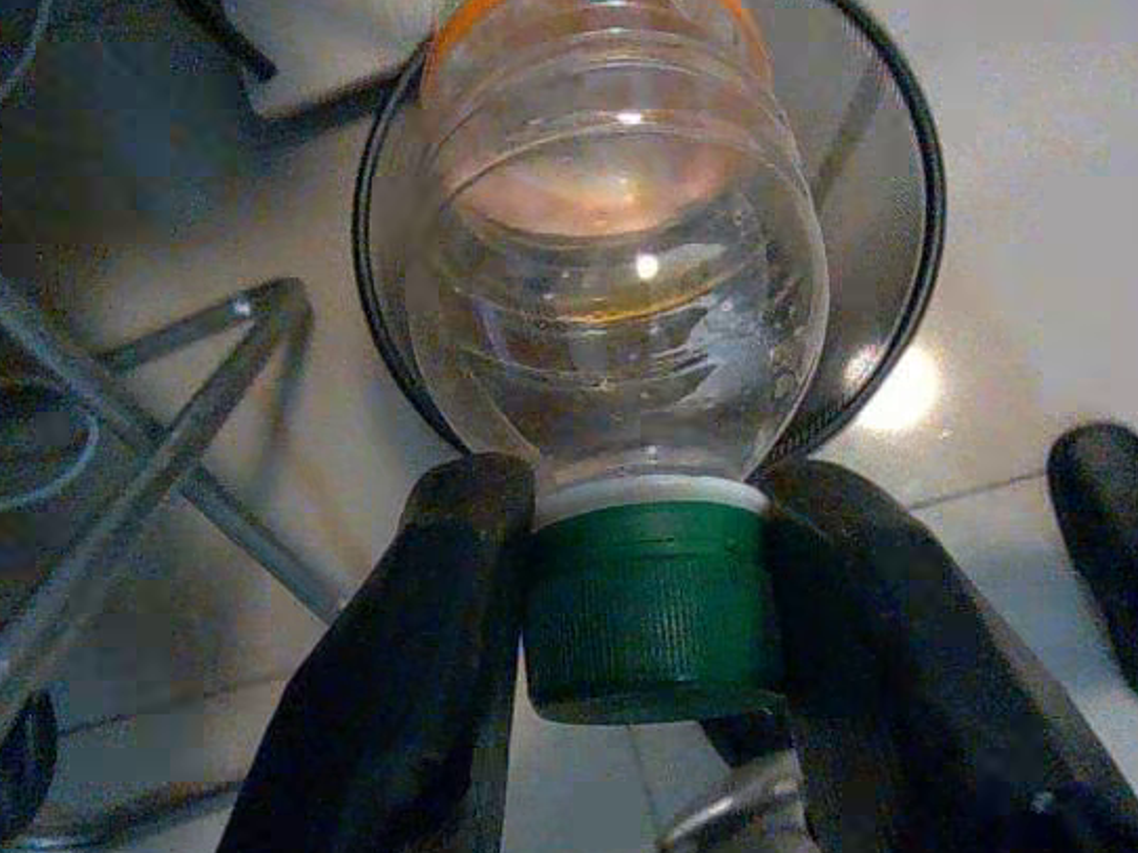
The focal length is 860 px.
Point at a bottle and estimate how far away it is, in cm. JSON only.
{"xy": [618, 286], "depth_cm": 11.3}
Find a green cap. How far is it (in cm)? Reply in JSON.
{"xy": [649, 610], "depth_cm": 8.0}
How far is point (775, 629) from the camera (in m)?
0.084
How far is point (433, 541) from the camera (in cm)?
7.5
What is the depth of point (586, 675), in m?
0.080
